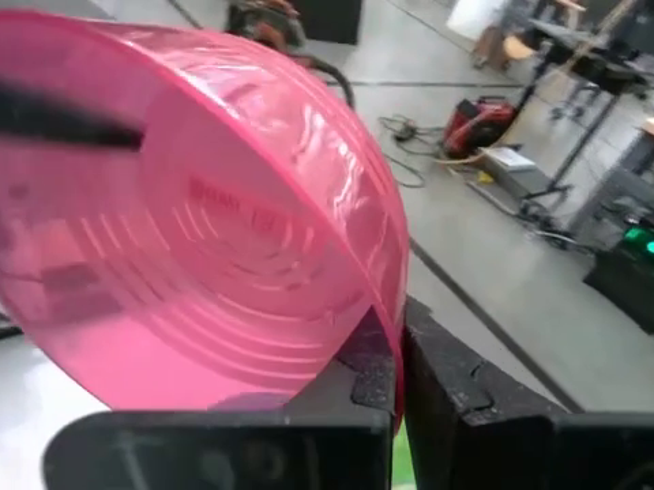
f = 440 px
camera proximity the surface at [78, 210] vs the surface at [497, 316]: The surface at [78, 210].
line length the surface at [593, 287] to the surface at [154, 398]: 3.16 meters.
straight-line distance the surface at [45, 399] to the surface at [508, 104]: 3.69 meters.
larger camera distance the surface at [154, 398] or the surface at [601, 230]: The surface at [601, 230].
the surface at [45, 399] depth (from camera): 0.47 meters.
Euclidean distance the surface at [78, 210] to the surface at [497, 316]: 2.36 meters.
